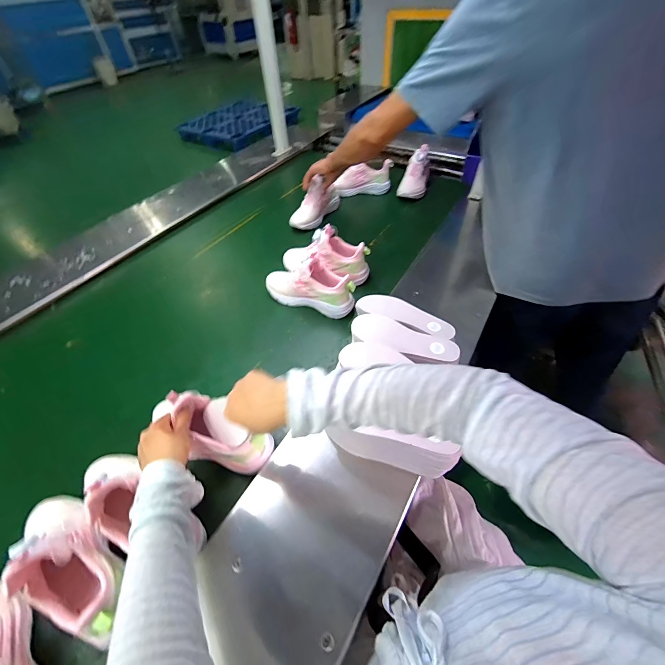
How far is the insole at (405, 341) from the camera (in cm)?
62.9
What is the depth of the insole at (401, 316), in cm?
66.4
